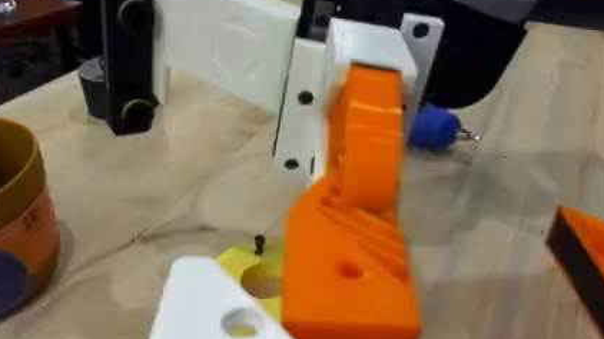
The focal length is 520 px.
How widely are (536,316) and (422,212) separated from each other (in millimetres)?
133

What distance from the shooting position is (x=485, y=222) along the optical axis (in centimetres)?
44.9

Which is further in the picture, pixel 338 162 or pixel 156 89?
pixel 156 89

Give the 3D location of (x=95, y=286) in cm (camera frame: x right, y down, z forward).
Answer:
(-15.6, 8.9, 39.1)

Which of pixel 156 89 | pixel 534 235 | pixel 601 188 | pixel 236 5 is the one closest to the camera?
pixel 236 5

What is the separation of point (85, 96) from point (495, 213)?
47.0 centimetres

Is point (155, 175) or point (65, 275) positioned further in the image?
point (155, 175)

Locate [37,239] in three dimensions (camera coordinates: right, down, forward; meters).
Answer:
(-0.185, 0.049, 0.365)

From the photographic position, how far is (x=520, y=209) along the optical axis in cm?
46.4

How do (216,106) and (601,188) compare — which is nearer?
(601,188)

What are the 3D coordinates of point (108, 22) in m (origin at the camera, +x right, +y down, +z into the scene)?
(-0.109, -0.082, 0.298)

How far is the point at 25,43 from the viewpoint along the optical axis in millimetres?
3553

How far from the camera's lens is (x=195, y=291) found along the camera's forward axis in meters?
0.140

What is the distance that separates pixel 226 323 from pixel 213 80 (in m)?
0.193

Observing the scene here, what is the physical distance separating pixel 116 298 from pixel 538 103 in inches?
20.74

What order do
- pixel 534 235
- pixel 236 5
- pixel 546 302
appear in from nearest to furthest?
pixel 236 5 < pixel 546 302 < pixel 534 235

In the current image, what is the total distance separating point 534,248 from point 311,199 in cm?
30.8

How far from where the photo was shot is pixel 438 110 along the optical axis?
0.532m

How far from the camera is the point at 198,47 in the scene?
297mm

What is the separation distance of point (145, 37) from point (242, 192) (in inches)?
8.23

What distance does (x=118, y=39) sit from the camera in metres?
0.304

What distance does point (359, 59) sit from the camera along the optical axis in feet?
0.658

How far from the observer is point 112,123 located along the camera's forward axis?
0.328 m
